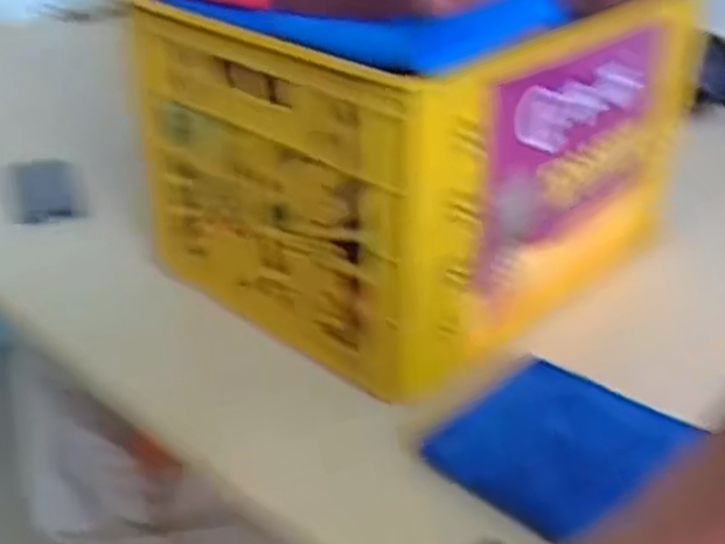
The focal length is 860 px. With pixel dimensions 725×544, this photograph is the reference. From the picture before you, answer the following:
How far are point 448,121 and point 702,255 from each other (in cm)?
106.2

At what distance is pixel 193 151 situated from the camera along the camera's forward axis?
845 millimetres

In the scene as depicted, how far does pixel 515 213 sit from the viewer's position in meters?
0.786

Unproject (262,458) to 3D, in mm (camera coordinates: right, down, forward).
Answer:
(-87, 162, 751)

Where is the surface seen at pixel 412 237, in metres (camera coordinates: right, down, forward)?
(0.039, -0.027, 0.672)

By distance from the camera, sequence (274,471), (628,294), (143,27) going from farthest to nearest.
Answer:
1. (628,294)
2. (143,27)
3. (274,471)

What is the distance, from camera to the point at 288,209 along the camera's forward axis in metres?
0.791

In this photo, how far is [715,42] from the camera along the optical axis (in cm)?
166.7

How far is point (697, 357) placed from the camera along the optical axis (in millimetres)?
1614

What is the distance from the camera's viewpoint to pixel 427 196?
2.175 feet

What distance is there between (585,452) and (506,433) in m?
0.063

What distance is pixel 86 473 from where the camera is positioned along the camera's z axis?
57.56 inches

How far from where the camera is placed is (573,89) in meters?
0.751

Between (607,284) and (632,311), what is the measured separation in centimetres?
7.0

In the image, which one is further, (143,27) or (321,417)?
(143,27)

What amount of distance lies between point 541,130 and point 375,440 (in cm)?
29.3

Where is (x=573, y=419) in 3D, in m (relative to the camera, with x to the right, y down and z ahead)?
(0.173, 0.121, 0.706)

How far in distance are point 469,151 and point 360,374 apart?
0.225m

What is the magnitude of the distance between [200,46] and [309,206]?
0.560 feet

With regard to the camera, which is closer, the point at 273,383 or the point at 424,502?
the point at 424,502

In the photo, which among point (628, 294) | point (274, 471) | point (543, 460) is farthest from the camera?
point (628, 294)

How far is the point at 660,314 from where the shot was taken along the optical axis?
1.659 meters

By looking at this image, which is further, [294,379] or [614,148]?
[614,148]
